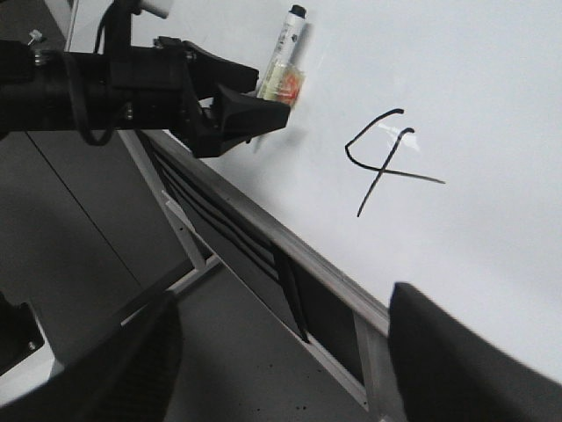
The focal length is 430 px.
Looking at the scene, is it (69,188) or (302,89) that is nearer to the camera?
(302,89)

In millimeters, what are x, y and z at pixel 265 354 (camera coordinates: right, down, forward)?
(-55, 441, 1247)

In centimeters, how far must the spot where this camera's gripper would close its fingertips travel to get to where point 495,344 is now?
20.8

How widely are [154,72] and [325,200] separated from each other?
0.168 metres

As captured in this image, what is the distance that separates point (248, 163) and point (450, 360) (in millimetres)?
377

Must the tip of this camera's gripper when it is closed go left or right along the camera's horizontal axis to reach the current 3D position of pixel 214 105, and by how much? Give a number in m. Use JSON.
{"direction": "left", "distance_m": 0.053}

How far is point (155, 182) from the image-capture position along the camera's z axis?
1108 millimetres

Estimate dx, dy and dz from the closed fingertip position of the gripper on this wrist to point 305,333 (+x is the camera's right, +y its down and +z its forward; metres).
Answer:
(0.035, 0.195, 0.625)

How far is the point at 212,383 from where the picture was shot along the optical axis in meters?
1.221

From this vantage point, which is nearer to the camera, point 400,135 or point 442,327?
point 442,327

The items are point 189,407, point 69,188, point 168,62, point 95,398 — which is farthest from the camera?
point 189,407

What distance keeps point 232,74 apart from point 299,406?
100.1 centimetres

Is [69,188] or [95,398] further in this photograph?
[69,188]

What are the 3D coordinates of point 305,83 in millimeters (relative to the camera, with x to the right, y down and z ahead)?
(19, -107, 389)

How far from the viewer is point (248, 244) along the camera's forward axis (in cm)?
65.7

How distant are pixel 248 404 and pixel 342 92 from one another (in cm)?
103.1

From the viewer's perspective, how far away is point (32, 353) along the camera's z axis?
0.488 meters

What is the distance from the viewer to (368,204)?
0.338 meters

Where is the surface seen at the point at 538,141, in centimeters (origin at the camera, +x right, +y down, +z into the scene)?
(14.8, -3.5, 25.3)

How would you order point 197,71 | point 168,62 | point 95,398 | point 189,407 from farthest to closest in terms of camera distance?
1. point 189,407
2. point 197,71
3. point 168,62
4. point 95,398

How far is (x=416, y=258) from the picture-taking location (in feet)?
1.012

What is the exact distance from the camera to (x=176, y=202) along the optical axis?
1.089 m

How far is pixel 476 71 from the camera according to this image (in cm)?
27.9

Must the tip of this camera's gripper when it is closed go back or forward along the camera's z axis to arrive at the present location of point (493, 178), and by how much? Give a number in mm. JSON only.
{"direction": "forward", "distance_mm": 154}

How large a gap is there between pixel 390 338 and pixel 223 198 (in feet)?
1.200

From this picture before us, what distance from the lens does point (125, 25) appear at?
297mm

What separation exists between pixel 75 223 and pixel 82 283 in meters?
0.196
